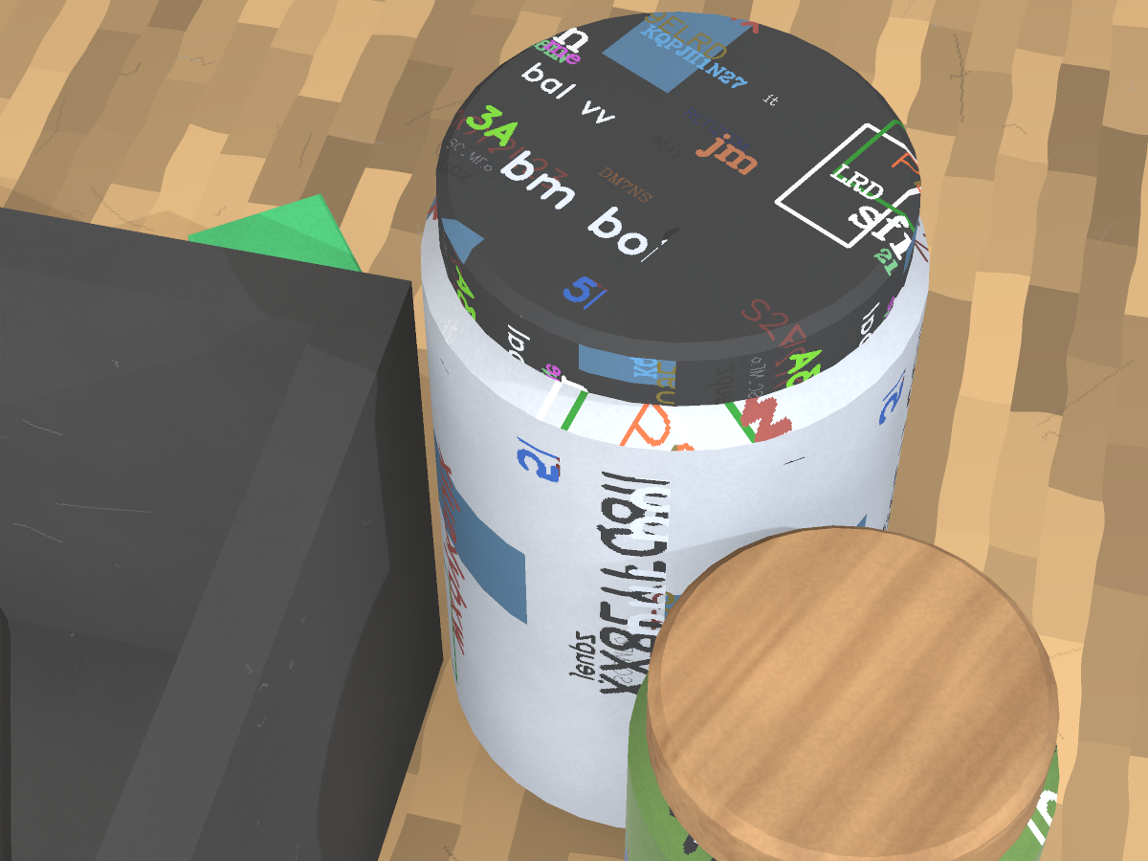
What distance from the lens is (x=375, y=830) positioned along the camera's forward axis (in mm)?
467

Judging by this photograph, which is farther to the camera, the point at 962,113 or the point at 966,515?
the point at 962,113

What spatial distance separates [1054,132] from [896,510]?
5.10 inches

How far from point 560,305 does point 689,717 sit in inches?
2.63

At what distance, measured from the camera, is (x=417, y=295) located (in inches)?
22.38

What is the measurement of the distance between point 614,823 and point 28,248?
0.161 m

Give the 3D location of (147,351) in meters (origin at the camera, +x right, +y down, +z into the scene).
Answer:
(-0.076, -0.014, 0.421)

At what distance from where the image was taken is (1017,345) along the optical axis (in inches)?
21.97

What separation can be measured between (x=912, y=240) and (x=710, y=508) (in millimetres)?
54

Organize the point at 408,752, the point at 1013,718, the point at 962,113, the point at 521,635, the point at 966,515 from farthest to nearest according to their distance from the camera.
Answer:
the point at 962,113, the point at 966,515, the point at 408,752, the point at 521,635, the point at 1013,718

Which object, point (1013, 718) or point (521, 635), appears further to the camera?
point (521, 635)

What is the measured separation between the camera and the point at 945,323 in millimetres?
562

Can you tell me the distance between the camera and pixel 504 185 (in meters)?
0.384

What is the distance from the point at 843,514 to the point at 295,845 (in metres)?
0.109

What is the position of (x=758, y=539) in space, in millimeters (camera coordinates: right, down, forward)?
(31, 18, 398)

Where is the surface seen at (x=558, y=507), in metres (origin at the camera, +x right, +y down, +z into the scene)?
(-0.003, 0.013, 0.395)

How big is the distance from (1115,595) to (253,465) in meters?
0.194

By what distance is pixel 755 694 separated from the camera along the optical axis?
369 millimetres

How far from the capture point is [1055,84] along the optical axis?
0.613 m

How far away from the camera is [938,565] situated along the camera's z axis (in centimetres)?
38.4

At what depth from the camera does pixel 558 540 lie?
402mm

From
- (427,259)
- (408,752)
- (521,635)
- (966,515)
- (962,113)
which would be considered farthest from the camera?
(962,113)

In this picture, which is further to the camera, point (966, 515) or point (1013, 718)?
point (966, 515)
